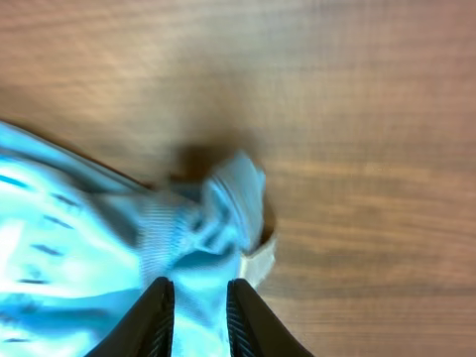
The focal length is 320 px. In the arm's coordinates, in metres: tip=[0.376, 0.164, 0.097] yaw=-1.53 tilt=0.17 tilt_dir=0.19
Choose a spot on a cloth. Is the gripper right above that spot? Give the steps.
Cloth: pixel (34, 241)
Where the gripper would land: (203, 212)
Gap right in the image ≈ -0.109 m
Gap up in the image ≈ -0.037 m
Image right, in the arm's axes = (cos(yaw), sin(yaw)) = (cos(-1.53), sin(-1.53)) = (0.041, -0.999)
Image up, in the arm's axes = (-sin(yaw), cos(yaw)) = (0.999, 0.041)
Move = gap right × image right + gap up × image up = -0.109 × (0.041, -0.999) + (-0.037) × (0.999, 0.041) = (-0.041, 0.107) m
Goal = tip + move = (0.376, 0.164) + (-0.041, 0.107) = (0.335, 0.271) m
Distance to move = √((-0.041)² + 0.107²) = 0.115 m
Lined up (within 0.02 m)? 0.115 ≥ 0.02, so no
